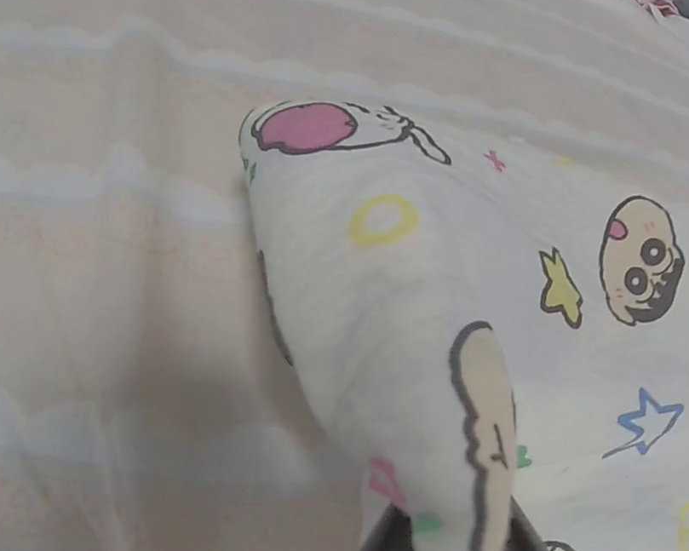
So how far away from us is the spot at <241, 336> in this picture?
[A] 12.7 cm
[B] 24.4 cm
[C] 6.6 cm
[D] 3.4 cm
A

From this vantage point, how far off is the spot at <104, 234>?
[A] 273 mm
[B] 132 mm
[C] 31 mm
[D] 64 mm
B

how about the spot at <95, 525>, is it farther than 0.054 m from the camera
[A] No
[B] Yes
B

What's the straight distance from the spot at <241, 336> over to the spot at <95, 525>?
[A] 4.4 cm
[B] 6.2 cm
B

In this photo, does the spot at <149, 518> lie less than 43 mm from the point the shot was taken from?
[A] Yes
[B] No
B

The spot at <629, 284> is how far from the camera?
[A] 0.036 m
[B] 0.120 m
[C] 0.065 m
B

